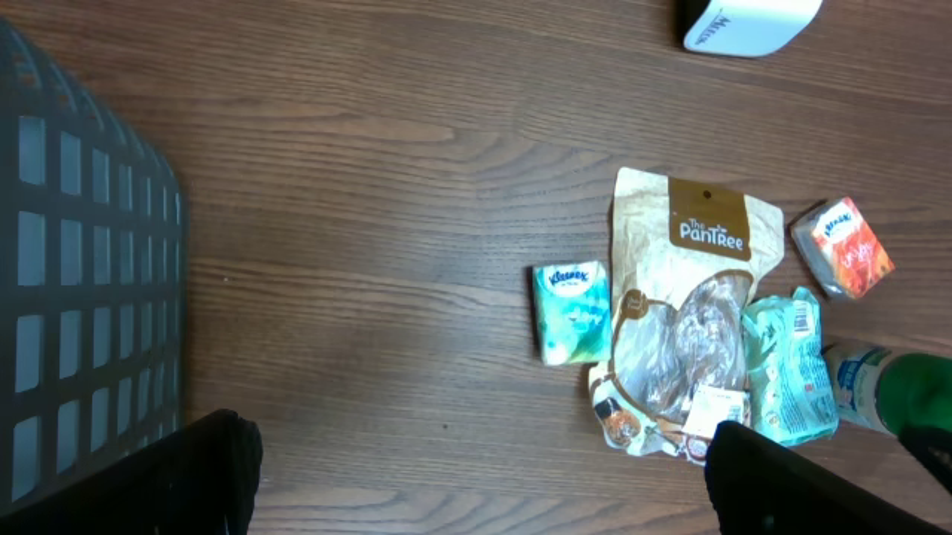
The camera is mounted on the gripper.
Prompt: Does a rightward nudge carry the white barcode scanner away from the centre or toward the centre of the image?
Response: away from the centre

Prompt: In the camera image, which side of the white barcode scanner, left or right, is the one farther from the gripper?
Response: right

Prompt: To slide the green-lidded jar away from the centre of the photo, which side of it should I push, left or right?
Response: left

